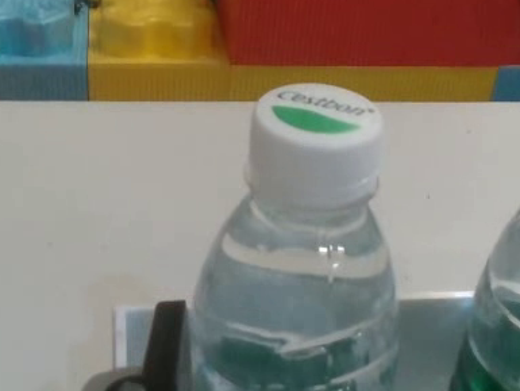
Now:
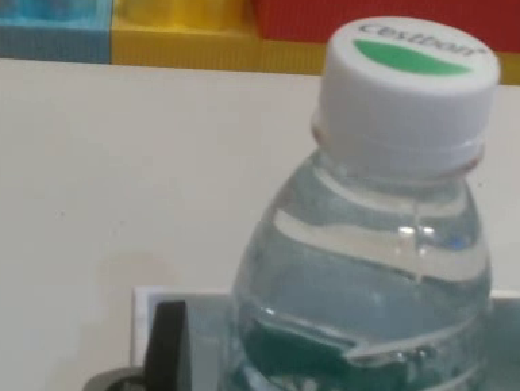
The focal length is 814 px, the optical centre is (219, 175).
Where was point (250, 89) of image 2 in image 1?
[218, 119]
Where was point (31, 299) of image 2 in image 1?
[25, 323]
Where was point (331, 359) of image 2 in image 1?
[268, 355]
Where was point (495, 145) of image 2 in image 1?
[443, 160]
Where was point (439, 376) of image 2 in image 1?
[353, 363]
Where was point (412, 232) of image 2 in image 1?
[327, 251]
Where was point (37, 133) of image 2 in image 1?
[22, 170]
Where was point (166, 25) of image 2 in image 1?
[140, 56]
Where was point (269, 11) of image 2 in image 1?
[236, 39]
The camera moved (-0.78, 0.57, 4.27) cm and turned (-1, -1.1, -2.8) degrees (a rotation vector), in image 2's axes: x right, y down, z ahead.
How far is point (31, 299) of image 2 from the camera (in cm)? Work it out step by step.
In image 1: (25, 323)
Lens distortion: small
With the camera's turn undone = (25, 323) rotated by (1, 1.1, 2.8) degrees = (35, 299)
Shift in x = 35 − 31 = 4 px, too small to triangulate
Estimated depth ≈ 35.2 cm
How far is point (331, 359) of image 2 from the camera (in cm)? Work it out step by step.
In image 1: (268, 355)
Lens distortion: small
With the camera's turn undone = (268, 355) rotated by (1, 1.1, 2.8) degrees = (275, 343)
Shift in x = 275 − 331 = -56 px
Pixels from centre = 275 − 219 = 56 px
Depth = (focal length × move right − pixels from centre × move ahead) / shift = (814 × (-0.78) − 56 × 4.27) / (-56) = (-634.92 − 239.12) / (-56) = -874.04 / (-56) = 15.6 cm
